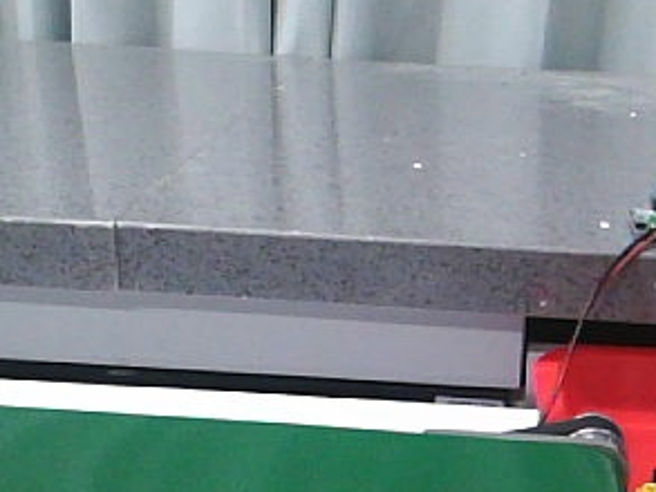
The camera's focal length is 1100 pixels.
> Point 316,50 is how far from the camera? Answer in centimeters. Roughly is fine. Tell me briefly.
From the viewpoint of this photo, point 316,50 is 116cm away.
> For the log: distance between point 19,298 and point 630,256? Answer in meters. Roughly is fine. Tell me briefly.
The estimated distance from point 630,256 to point 19,298 is 0.33m.
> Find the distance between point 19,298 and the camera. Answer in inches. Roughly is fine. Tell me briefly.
Point 19,298 sits 25in from the camera.
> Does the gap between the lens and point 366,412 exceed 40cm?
yes
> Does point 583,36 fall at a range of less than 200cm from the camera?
yes
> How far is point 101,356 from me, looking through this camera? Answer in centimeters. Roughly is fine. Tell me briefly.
Point 101,356 sits 63cm from the camera.
